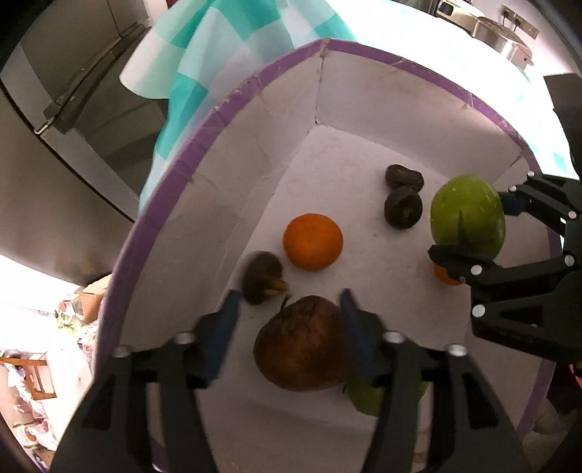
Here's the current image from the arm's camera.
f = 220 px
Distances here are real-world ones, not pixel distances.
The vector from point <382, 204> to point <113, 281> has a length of 22.5 centimeters.
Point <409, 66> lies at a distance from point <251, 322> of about 27.6 centimeters.
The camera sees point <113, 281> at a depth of 7.0 centimeters.
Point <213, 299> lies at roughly 16.7 centimeters from the camera.
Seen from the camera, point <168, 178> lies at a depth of 8.9 centimeters.
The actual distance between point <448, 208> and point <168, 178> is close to 15.8 centimeters.
